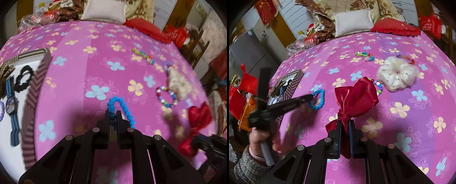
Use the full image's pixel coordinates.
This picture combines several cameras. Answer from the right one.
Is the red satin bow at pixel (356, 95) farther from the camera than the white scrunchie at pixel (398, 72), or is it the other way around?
the white scrunchie
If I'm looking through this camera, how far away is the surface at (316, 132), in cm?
19.5 cm
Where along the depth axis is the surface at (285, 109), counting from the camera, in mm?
128 mm
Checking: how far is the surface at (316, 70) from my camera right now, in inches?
14.2 in
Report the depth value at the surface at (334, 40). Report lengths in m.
0.564 m
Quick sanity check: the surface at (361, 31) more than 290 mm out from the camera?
yes
